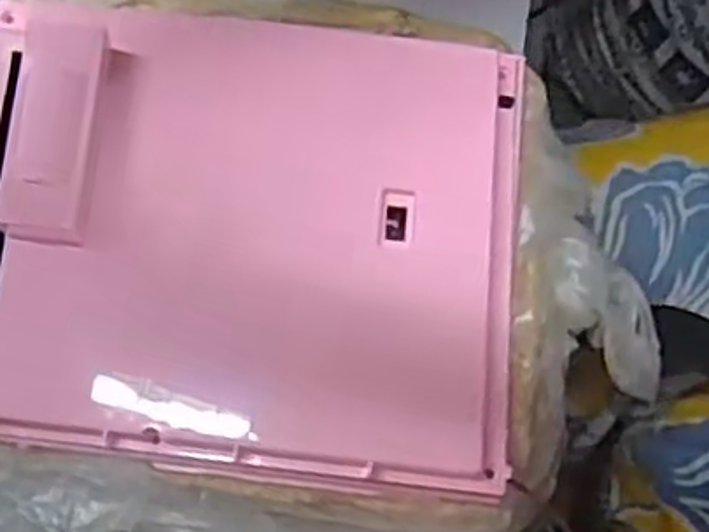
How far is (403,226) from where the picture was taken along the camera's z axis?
286mm

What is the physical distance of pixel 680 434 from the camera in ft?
1.241

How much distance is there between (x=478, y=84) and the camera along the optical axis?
1.017 ft

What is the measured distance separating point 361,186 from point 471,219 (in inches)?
1.25

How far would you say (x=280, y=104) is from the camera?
0.966 feet

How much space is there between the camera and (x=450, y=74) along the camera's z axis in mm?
310

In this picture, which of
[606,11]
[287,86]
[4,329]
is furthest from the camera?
[606,11]

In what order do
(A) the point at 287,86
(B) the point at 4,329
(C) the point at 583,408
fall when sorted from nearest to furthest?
(B) the point at 4,329 < (A) the point at 287,86 < (C) the point at 583,408

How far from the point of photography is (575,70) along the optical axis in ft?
3.584

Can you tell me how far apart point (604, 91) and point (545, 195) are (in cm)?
79.5

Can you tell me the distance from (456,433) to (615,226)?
181 mm

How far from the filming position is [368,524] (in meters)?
0.288

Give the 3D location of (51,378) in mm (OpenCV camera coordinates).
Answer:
(-79, 30, 265)

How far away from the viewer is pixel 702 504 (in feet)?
1.207

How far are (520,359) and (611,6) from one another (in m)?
0.772

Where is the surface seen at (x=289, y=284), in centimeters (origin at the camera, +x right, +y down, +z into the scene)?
(-1.7, 0.5, 27.1)

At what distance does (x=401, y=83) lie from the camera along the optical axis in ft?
1.003

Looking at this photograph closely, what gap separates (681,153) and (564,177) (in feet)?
0.502

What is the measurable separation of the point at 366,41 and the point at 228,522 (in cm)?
14.5

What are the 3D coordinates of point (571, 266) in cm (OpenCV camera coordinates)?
(6.3, 0.0, 31.8)

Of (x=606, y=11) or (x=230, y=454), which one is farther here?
(x=606, y=11)

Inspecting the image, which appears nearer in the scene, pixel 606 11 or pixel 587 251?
pixel 587 251
